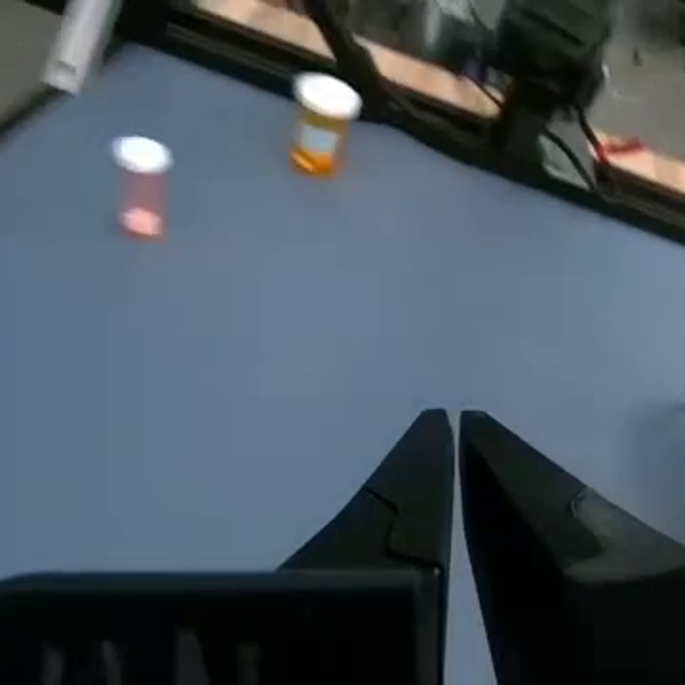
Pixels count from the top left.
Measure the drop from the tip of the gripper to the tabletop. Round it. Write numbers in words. Twenty centimetres
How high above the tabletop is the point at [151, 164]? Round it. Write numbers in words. Six centimetres
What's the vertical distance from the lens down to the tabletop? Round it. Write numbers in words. Twenty-nine centimetres
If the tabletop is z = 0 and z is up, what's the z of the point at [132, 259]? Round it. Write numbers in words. Zero centimetres
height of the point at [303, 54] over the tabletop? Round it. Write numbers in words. Two centimetres
